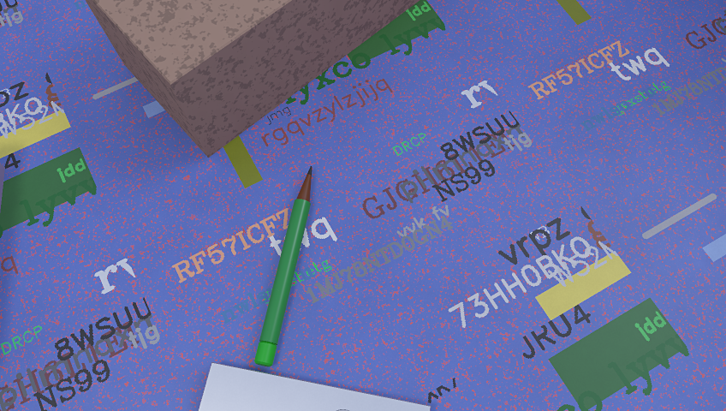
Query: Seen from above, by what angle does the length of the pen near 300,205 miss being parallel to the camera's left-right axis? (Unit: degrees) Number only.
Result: 79
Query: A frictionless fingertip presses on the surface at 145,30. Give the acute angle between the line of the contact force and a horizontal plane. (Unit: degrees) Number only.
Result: 90
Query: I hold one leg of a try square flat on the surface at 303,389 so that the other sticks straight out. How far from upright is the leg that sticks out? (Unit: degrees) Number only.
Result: 0
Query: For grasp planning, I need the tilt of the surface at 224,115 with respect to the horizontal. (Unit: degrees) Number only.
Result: 90
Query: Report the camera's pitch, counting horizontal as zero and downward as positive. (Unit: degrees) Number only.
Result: 67
